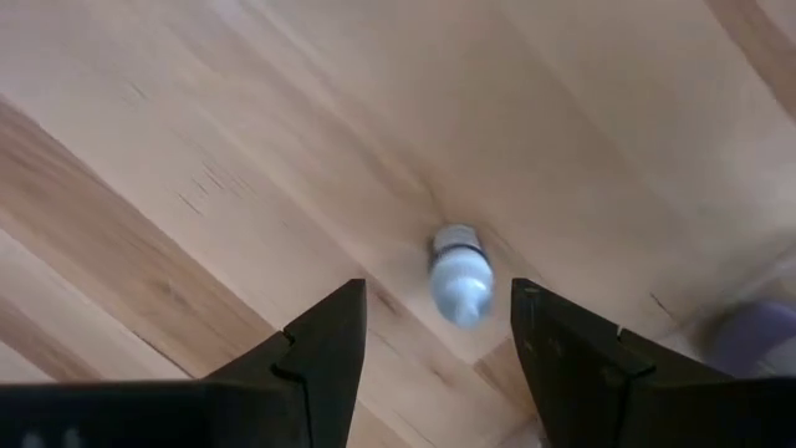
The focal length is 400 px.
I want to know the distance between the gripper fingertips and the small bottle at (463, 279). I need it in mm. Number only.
7
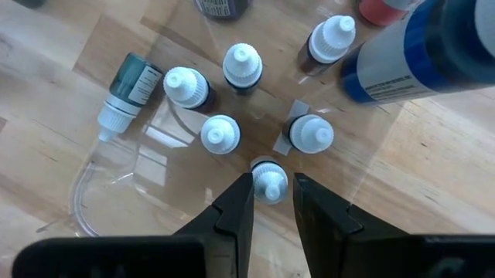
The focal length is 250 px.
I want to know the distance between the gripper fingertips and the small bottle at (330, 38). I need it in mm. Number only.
65
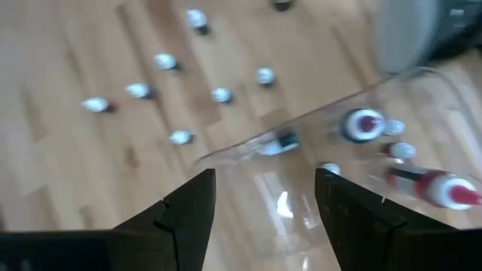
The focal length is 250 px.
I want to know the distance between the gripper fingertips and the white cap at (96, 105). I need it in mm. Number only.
318
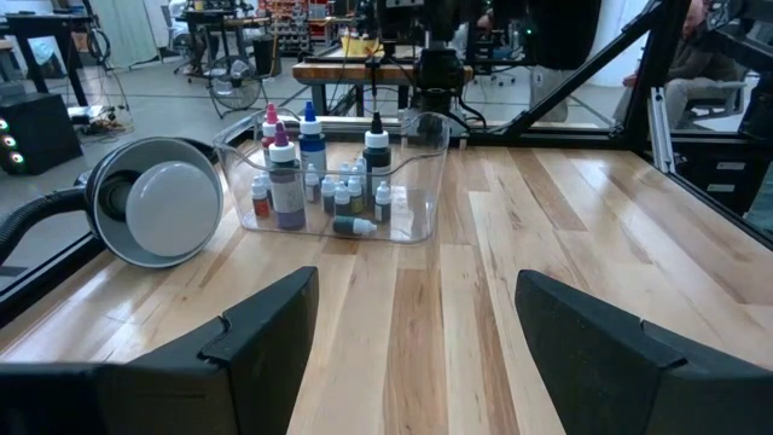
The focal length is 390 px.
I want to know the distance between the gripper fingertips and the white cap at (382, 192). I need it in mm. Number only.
304
